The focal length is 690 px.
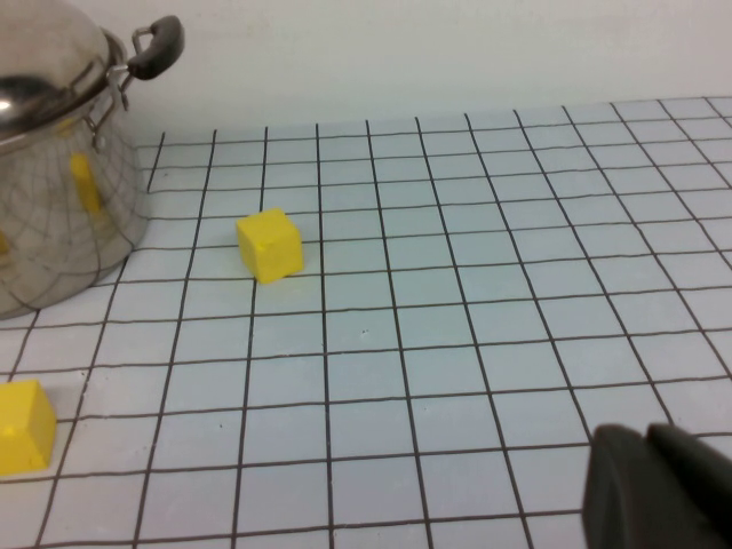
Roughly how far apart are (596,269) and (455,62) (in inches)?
9.75

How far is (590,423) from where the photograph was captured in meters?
0.395

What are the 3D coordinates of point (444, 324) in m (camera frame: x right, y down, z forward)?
(0.053, 0.023, 0.449)

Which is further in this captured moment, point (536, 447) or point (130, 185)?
point (130, 185)

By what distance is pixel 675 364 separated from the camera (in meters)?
0.430

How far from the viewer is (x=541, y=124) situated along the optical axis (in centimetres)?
64.6

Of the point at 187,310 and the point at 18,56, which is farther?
the point at 187,310

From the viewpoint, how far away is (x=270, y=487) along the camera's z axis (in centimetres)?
35.8

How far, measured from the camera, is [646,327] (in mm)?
453

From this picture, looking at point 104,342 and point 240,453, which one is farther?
point 104,342

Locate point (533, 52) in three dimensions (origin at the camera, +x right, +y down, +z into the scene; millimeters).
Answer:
(155, -216, 635)

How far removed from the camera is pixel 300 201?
21.43 inches

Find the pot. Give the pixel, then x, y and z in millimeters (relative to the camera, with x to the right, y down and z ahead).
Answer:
[46,206], at (-186, -49, 410)

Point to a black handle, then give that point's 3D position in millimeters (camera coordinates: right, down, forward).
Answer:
[161, 44], at (-118, -144, 409)

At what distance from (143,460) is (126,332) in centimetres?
9.8

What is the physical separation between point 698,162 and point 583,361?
28.1 cm

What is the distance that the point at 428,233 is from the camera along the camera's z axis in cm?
52.0

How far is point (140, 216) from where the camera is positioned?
0.494 meters

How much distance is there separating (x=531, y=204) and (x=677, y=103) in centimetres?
24.6
